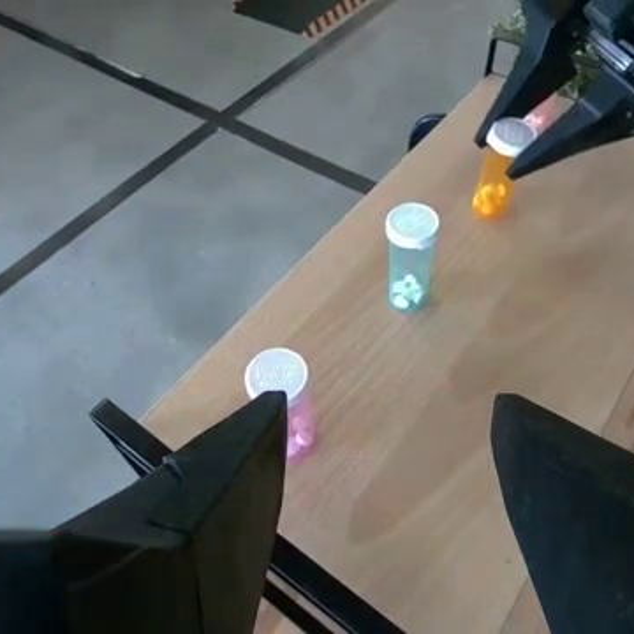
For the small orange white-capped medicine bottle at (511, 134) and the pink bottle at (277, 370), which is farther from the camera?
The small orange white-capped medicine bottle is the farther one.
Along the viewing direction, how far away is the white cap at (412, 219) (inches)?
It's 11.4 inches away.
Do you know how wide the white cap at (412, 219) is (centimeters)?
Best guess: 2.5 centimeters.
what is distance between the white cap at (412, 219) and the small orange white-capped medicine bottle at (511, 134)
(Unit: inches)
Just about 3.7 inches.
